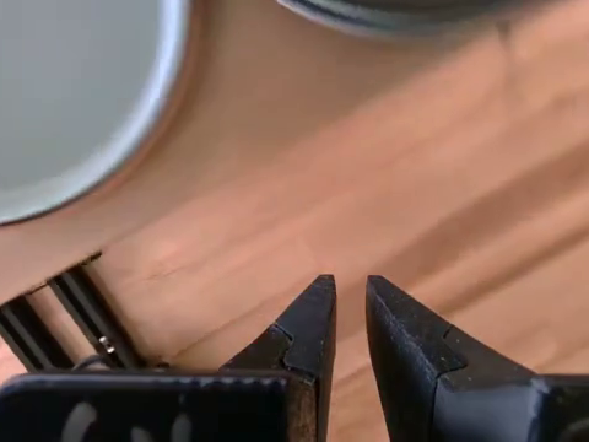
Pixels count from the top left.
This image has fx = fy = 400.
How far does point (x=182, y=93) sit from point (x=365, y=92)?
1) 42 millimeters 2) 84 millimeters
2
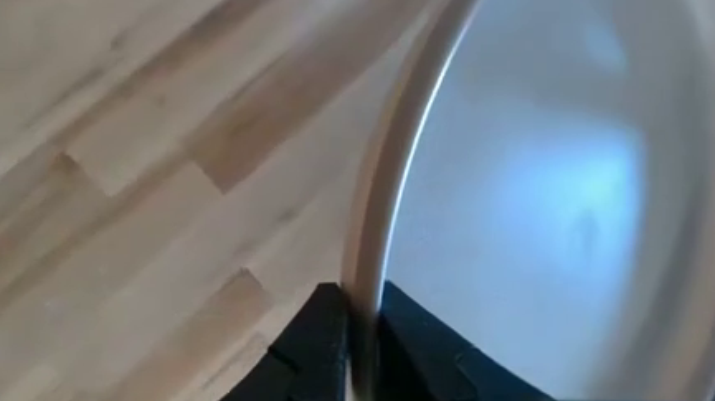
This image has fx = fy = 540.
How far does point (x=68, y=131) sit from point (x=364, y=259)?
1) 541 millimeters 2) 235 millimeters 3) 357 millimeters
2
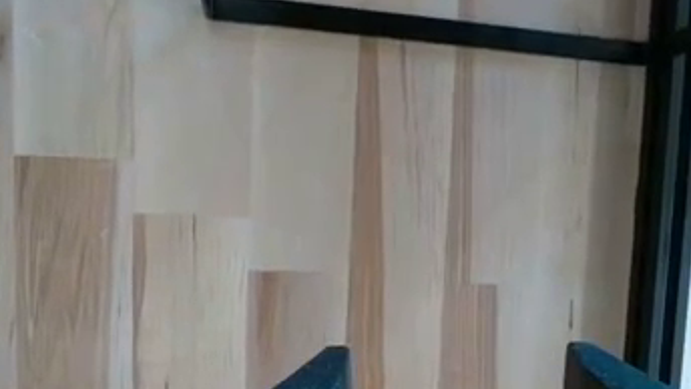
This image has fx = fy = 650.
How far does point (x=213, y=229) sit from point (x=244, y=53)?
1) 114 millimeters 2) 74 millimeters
2
